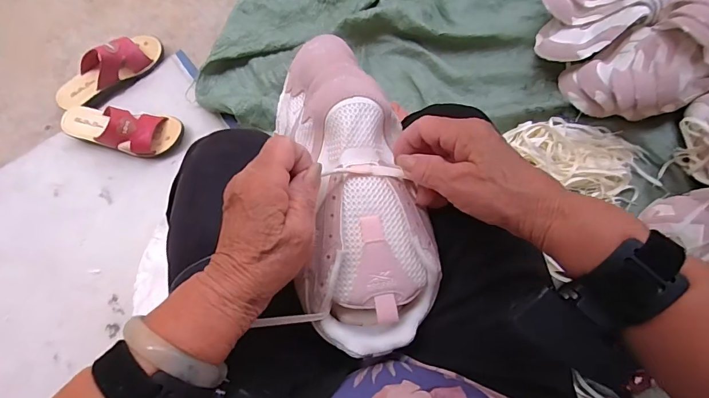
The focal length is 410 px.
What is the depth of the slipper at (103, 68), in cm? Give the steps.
Opposite edges: (55, 95), (160, 41)
Real span across the line of sight ≈ 24.0 cm
Span in the image = √((160 - 55)² + (95 - 41)²) = 118 px
Distance = focal length · real span / span in the image = 410 · 24.0 / 118 = 83.4 cm
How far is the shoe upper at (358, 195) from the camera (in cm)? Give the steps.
Opposite edges: (331, 34), (376, 356)
Real span across the line of sight ≈ 27.4 cm
Span in the image = √((376 - 331)² + (356 - 34)²) = 325 px
Distance = focal length · real span / span in the image = 410 · 27.4 / 325 = 34.6 cm
